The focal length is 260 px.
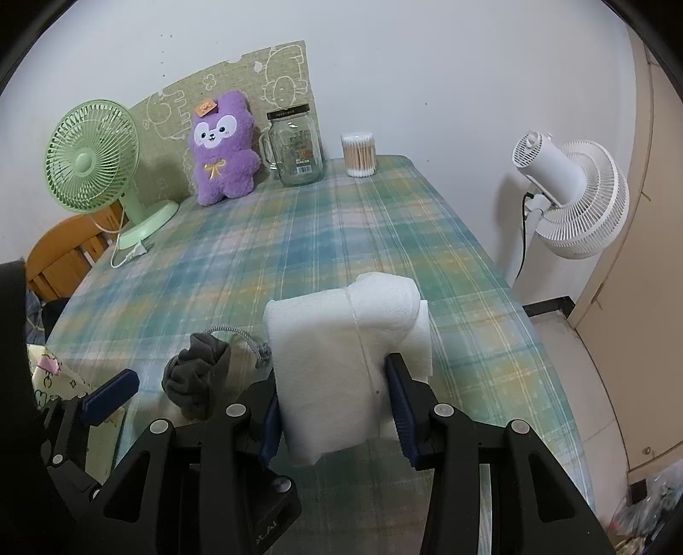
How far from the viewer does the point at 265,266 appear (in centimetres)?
27.0

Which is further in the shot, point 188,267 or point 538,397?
point 188,267

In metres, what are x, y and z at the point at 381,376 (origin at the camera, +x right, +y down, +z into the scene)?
(0.017, 0.032, 0.099)

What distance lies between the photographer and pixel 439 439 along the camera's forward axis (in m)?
0.066

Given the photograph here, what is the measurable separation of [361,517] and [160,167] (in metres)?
0.700

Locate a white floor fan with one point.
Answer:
(568, 201)

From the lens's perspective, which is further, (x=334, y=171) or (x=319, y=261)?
(x=334, y=171)

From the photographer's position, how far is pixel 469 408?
0.139m

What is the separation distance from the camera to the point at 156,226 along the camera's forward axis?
1.403 ft

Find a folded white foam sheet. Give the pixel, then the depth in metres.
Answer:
(342,354), 0.093 metres

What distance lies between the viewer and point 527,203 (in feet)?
1.383

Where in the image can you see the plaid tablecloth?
[342, 239]

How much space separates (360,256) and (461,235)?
11.7 centimetres

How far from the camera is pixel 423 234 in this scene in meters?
0.271

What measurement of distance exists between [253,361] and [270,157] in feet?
1.442

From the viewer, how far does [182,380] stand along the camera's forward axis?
13.0 centimetres

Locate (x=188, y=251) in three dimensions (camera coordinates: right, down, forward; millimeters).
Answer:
(-215, -61, 328)

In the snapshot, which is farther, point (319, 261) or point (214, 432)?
point (319, 261)

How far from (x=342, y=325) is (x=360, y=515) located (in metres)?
0.109

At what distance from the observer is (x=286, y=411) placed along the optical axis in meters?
0.087
